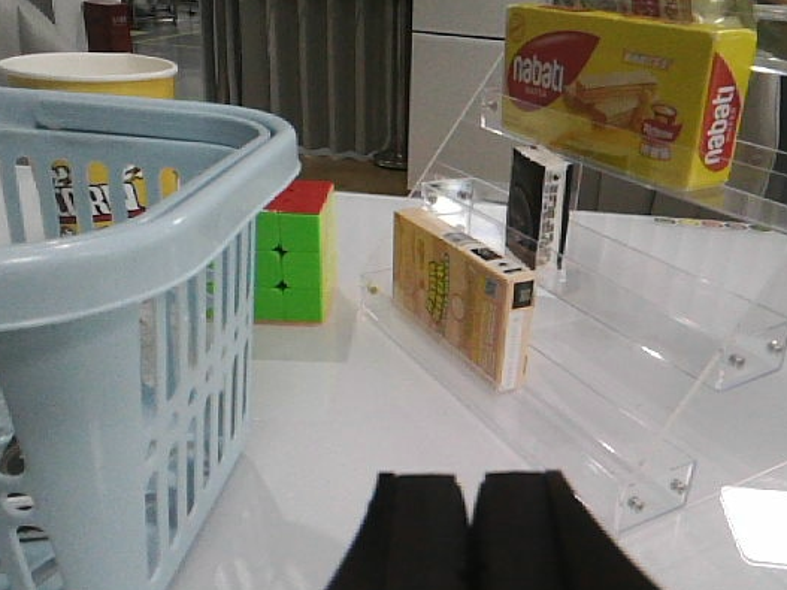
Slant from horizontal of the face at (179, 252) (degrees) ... 79
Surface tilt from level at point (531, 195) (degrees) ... 88
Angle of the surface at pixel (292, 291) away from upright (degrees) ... 2
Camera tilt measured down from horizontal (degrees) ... 24
